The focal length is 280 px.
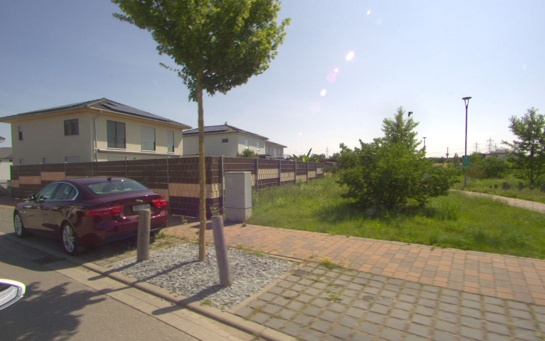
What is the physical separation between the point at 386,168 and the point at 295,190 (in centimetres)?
544

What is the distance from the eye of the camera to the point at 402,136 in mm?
15595

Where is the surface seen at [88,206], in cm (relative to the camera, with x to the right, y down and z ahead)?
(-330, 62, 503)

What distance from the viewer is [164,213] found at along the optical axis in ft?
19.8

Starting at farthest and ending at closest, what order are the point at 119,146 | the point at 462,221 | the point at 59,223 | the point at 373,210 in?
1. the point at 119,146
2. the point at 373,210
3. the point at 462,221
4. the point at 59,223

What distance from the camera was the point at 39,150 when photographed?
23230mm

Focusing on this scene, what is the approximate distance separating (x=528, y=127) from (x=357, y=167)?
18.1 metres

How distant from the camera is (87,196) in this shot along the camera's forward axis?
5259 mm

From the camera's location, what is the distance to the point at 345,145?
9806 mm

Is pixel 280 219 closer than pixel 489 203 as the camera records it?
Yes

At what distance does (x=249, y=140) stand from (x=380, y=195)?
32.2m

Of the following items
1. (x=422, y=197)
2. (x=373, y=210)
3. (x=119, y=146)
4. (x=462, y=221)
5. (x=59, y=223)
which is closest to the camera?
(x=59, y=223)

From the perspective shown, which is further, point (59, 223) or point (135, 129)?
point (135, 129)

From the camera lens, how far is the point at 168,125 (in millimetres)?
27192

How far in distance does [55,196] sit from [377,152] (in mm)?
8484

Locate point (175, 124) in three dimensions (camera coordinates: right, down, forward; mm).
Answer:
(-9571, -4362, 27811)

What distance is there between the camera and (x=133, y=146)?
79.0 feet

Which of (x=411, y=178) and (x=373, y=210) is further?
(x=373, y=210)

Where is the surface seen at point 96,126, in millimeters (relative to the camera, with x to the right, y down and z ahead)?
(-13154, -3158, 21013)

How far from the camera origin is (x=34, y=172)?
15073 millimetres

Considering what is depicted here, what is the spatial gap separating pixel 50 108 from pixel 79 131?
5.28 m

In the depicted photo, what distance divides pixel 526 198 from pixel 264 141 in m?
34.5

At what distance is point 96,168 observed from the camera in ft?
39.2
